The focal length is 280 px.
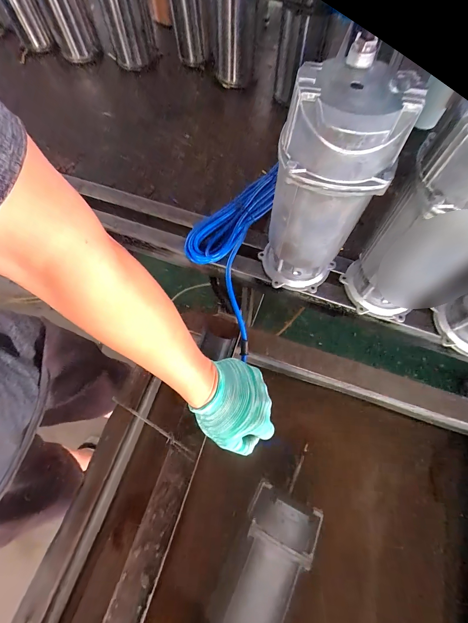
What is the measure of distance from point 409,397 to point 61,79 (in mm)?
1406

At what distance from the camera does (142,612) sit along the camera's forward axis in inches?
13.44

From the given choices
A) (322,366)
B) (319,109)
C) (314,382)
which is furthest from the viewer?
(314,382)

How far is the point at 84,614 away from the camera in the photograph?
1.720 ft

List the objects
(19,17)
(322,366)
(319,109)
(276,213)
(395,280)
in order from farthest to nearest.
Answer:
1. (19,17)
2. (322,366)
3. (395,280)
4. (276,213)
5. (319,109)

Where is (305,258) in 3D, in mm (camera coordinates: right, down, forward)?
(108, -80, 419)

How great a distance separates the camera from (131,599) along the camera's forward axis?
0.342 metres

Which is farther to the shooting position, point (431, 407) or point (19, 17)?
point (19, 17)

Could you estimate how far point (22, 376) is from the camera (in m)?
0.383

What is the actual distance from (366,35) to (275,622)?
2.400ft

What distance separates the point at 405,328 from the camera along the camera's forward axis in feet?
1.618

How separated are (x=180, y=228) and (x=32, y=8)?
0.849m

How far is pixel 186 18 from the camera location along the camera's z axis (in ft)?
2.527

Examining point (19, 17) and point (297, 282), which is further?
point (19, 17)

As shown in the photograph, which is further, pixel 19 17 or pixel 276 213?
pixel 19 17

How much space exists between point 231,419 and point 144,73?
39.79 inches

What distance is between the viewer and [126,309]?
0.226 m

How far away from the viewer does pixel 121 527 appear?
606mm

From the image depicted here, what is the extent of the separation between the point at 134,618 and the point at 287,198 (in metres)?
0.546

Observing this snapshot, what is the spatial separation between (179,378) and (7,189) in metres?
0.217

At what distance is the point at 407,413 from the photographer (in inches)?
18.93

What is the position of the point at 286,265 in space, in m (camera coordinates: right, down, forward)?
(0.091, -0.080, 0.485)

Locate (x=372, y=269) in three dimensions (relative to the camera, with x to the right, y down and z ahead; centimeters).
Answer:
(21.2, -6.4, 42.6)
